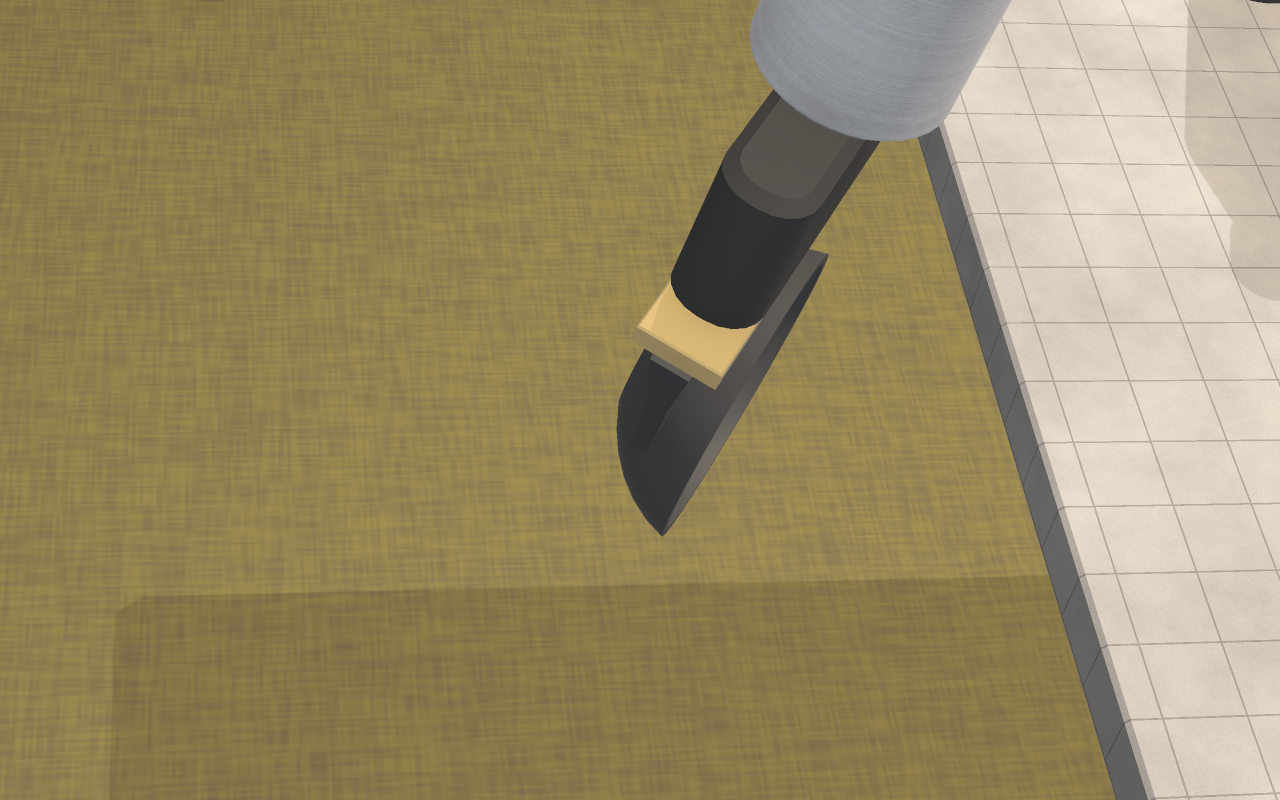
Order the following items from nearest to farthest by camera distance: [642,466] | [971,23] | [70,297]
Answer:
[971,23] < [642,466] < [70,297]

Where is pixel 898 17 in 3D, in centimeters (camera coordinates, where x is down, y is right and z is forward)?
(-8.4, 5.7, 49.5)

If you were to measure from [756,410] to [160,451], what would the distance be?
0.551 m

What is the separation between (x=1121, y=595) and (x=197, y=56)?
167.6 centimetres

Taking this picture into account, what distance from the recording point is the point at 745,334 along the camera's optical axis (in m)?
0.541

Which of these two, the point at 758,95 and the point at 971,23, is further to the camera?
the point at 758,95

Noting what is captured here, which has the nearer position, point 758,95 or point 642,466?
point 642,466

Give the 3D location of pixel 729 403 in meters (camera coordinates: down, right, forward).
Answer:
(0.001, 0.023, 0.580)

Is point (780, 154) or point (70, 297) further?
point (70, 297)

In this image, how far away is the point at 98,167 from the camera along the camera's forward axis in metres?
2.225

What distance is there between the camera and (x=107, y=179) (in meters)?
2.216

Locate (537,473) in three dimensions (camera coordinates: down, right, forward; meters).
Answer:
(0.066, -0.093, 2.039)

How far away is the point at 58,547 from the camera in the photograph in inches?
75.45

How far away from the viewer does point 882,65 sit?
0.505 metres

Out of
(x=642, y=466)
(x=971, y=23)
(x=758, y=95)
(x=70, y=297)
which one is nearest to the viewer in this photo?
(x=971, y=23)

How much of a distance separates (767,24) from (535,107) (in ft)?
6.119

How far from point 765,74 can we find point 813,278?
0.125 metres

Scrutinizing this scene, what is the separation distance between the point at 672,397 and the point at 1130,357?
455 millimetres

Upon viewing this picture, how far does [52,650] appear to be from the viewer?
1.848 m

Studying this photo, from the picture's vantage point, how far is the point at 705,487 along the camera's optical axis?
205.3 centimetres

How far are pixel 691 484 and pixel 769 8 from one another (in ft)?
0.581

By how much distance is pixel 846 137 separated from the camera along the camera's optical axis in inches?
20.69

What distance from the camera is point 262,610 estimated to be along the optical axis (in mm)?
1901
